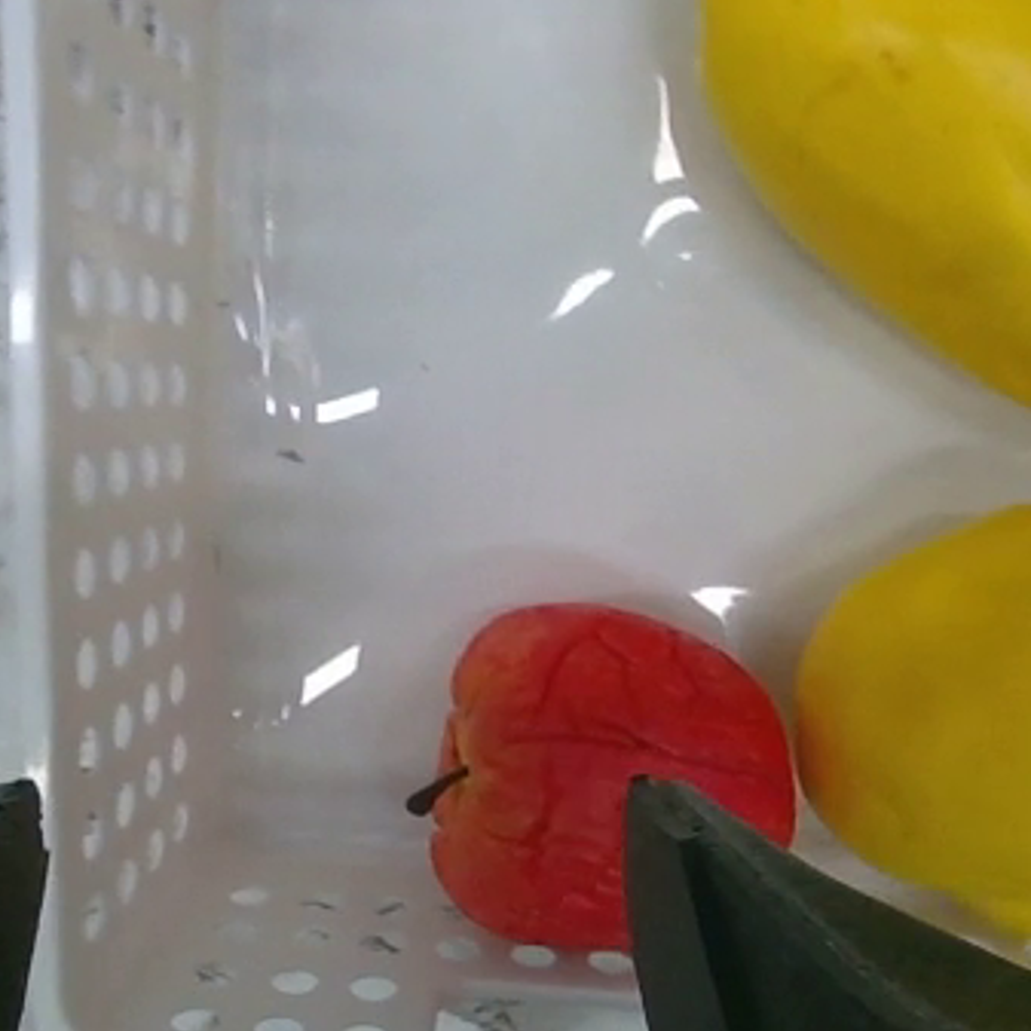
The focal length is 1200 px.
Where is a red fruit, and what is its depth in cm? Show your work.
Position in the image: (576, 699)
Opposite edges: (560, 946), (664, 626)
Size in pixels = √((664 - 560)² + (946 - 626)²) = 336 px
Real size ≈ 6.0 cm
Depth = focal length × real size / size in pixels = 1200 × 6.0 / 336 = 21.4 cm
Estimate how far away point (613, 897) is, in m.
0.203
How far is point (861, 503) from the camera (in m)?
0.242
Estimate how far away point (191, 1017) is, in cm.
20.9
